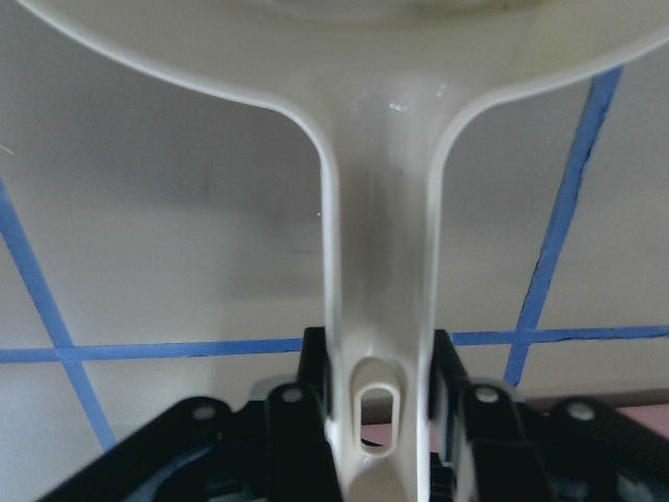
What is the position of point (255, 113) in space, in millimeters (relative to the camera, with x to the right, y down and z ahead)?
(-31, -50, 178)

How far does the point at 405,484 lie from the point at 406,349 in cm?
4.6

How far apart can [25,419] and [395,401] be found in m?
0.215

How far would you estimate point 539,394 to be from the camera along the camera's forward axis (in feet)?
0.878

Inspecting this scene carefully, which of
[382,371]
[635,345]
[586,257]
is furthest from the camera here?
[635,345]

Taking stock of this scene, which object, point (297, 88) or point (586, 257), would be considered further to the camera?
point (586, 257)

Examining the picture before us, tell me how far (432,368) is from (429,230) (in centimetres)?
4.0

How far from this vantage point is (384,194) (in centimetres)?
15.0

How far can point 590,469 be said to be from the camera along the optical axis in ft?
0.318

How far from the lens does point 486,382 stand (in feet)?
0.368

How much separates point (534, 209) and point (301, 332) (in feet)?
0.391

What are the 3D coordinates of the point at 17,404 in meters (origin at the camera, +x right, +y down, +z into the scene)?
(-0.165, 0.079, 0.247)

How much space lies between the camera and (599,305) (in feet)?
0.771

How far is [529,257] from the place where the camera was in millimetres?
218

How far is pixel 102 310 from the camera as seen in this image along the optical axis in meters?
0.220

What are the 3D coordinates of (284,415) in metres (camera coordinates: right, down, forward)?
(-0.011, 0.033, 0.096)

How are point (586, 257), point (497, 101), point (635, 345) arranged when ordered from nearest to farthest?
point (497, 101) < point (586, 257) < point (635, 345)

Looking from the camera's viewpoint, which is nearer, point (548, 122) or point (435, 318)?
point (548, 122)

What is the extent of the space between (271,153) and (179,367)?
4.84 inches

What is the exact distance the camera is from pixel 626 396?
10.81 inches

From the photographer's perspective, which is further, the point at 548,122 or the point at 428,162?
the point at 548,122

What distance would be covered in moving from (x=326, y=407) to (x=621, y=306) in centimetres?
18.0

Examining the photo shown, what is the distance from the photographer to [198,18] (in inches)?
5.42
